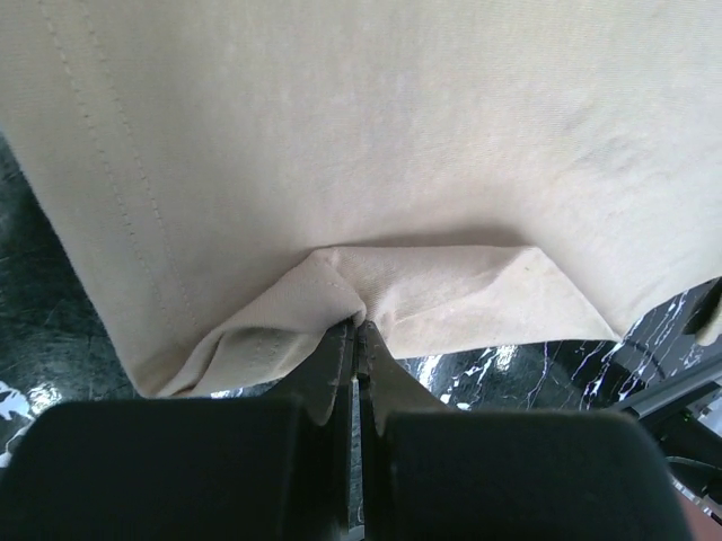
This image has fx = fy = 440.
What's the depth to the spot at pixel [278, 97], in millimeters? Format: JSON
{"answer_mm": 110}
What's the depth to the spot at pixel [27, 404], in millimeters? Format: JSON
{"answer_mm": 119}
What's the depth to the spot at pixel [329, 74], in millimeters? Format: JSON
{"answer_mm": 113}
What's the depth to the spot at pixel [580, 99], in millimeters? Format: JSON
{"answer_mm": 159}
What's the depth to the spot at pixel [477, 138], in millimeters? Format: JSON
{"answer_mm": 146}
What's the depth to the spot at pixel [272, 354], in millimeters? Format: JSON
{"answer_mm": 141}
